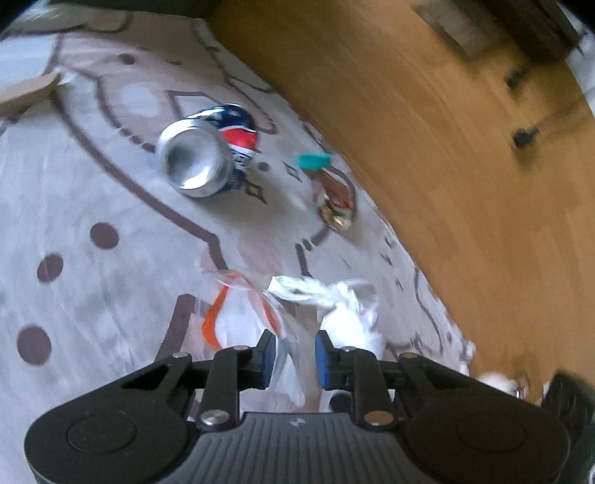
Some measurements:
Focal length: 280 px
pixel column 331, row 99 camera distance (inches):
16.6
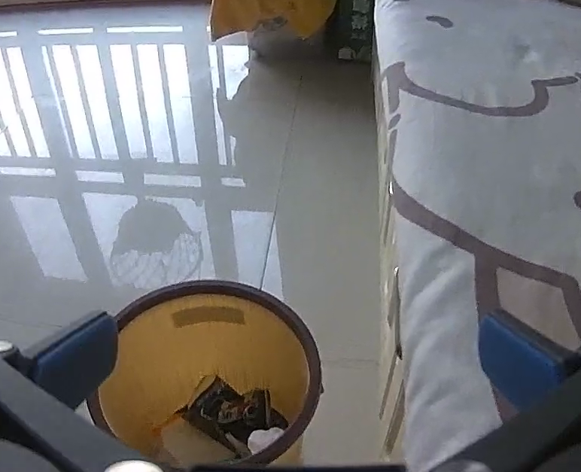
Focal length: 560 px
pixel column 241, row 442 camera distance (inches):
27.6
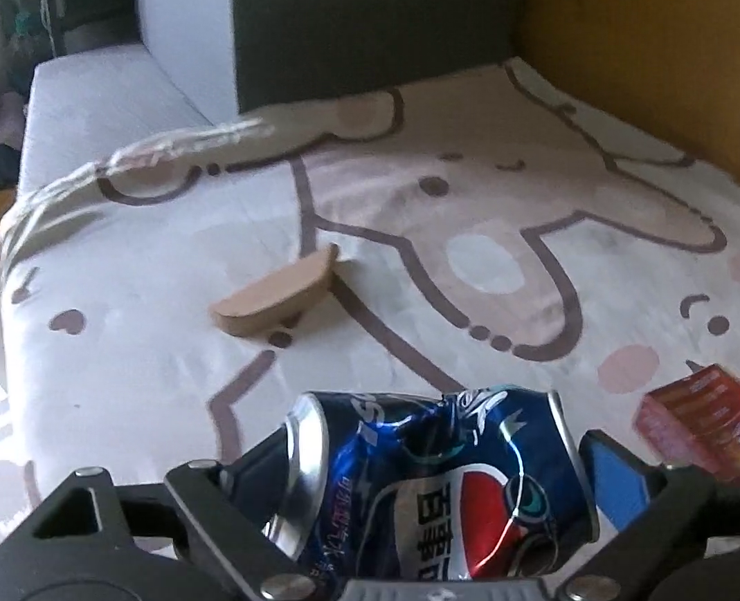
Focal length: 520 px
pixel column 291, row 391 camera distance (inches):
10.2
